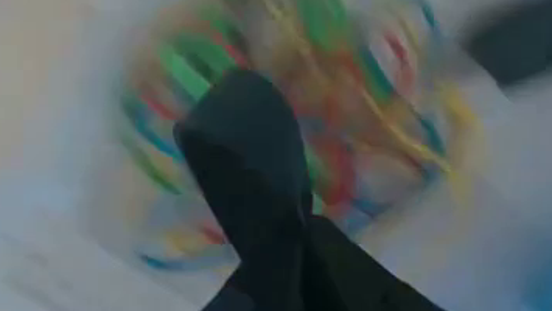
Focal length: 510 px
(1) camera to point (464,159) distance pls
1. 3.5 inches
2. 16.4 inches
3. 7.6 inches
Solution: 3
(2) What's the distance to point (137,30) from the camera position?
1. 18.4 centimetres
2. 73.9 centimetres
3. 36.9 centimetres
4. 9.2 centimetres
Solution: 1
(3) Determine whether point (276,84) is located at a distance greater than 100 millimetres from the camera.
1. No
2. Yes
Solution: 2
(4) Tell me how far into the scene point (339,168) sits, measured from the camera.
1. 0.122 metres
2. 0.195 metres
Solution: 2
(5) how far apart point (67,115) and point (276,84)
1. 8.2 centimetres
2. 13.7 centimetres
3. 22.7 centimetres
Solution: 1
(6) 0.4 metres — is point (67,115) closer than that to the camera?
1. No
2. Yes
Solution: 2
